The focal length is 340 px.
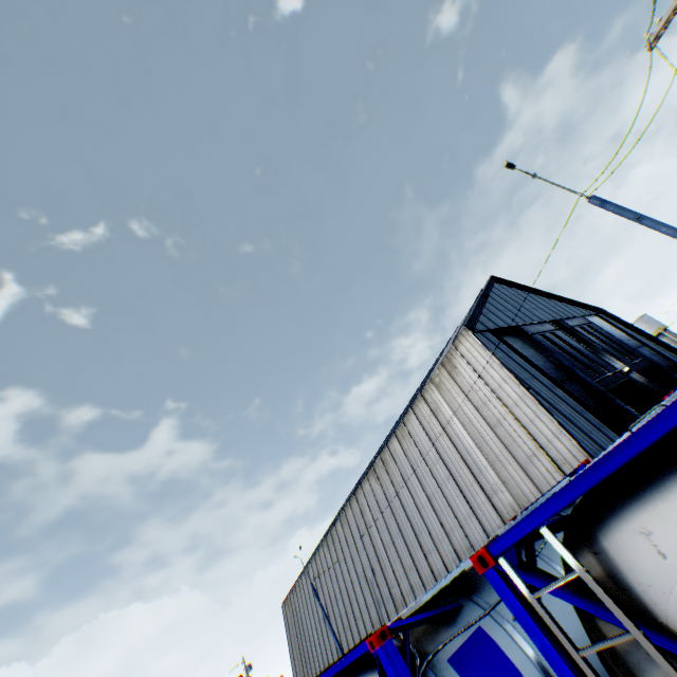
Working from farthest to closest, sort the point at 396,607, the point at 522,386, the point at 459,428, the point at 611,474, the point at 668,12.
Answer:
1. the point at 396,607
2. the point at 459,428
3. the point at 522,386
4. the point at 668,12
5. the point at 611,474

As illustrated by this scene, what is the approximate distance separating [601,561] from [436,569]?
22936 mm

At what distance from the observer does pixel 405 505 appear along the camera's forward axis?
23.7 m

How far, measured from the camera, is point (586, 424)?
16.1 m

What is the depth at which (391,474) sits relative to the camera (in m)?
25.3

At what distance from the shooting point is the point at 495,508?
56.9 feet

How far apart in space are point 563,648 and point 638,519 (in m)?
1.15

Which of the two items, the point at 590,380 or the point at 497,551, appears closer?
the point at 497,551

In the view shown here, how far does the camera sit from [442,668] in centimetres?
415

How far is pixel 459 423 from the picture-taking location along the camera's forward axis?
19734 mm

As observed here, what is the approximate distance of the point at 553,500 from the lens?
89.3 inches

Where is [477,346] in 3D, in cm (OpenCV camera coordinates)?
(774, 44, 1884)

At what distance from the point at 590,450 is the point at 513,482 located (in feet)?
12.3

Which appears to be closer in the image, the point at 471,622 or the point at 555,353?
the point at 471,622

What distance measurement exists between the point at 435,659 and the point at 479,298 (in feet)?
77.6

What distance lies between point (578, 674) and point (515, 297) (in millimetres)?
29756

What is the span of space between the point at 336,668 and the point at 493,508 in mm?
15296

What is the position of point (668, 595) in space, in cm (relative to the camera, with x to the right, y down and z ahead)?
(187, 145, 192)

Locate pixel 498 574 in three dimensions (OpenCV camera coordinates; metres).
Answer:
(1.25, 1.85, 2.65)

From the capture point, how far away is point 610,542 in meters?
2.18

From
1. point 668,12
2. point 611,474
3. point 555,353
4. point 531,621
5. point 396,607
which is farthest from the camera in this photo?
point 396,607

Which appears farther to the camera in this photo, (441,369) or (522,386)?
(441,369)

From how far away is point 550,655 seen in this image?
7.81 ft
